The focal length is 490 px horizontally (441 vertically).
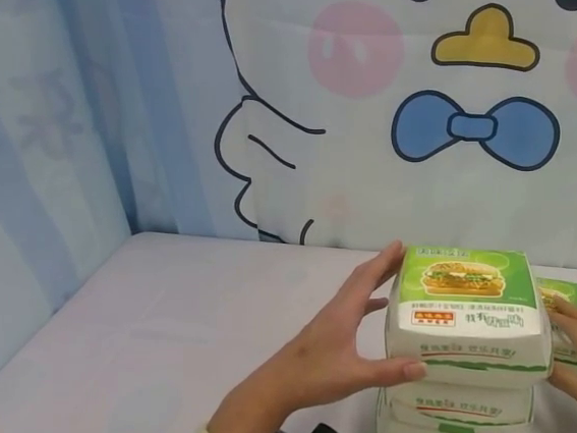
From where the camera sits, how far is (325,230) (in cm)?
72.8

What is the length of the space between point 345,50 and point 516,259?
0.325 m

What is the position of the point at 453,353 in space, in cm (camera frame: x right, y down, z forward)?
(11.7, 10.8, 34.2)

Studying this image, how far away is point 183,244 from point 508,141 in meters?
0.501

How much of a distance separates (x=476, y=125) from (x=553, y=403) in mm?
366

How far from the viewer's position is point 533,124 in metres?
0.556

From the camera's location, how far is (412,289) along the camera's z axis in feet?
1.243

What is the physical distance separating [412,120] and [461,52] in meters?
0.106

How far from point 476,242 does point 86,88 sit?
0.567 m

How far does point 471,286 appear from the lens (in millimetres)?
366

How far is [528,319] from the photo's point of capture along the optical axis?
32.9cm

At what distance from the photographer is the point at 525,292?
0.353 metres

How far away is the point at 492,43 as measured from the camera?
53.9 centimetres

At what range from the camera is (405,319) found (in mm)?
355

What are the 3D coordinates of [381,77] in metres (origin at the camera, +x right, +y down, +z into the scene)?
(0.110, -0.182, 0.566)

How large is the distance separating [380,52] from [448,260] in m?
0.294

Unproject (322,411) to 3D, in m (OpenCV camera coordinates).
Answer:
(0.036, 0.217, 0.509)

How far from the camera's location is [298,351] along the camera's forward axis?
38.7 cm
